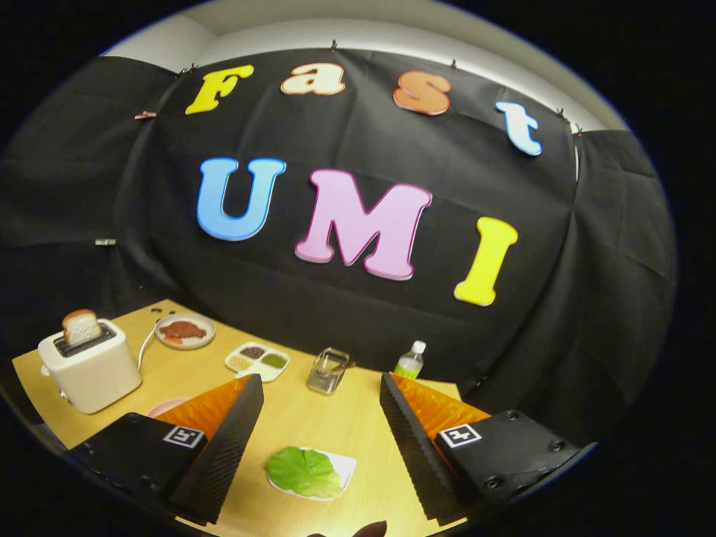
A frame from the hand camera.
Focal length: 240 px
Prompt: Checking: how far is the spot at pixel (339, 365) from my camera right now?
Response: about 57.6cm

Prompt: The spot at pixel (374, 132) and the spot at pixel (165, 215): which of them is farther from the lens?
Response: the spot at pixel (165, 215)

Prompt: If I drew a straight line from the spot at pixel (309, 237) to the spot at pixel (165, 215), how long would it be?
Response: about 62.1cm

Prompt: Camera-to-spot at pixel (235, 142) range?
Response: about 64.0cm

